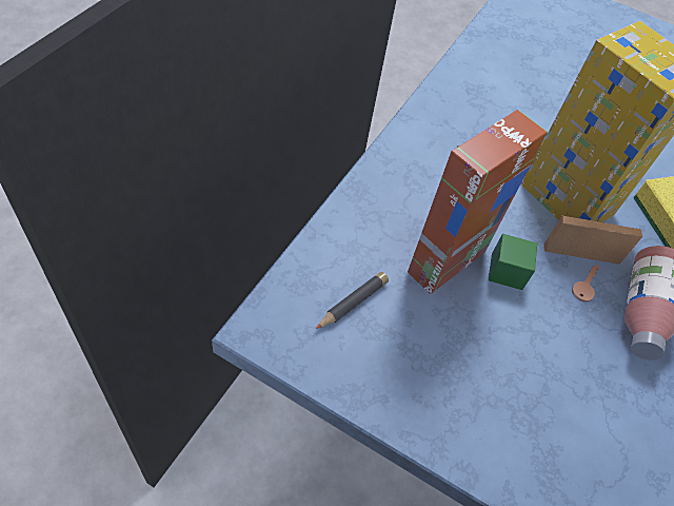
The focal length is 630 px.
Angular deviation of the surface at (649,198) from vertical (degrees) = 0
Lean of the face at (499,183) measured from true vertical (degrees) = 0
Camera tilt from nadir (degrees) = 36
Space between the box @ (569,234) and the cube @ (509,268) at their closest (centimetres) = 3.1
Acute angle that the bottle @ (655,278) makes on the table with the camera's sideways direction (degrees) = 67
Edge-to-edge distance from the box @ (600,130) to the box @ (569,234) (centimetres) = 1.7
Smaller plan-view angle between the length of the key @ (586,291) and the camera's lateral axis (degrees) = 64
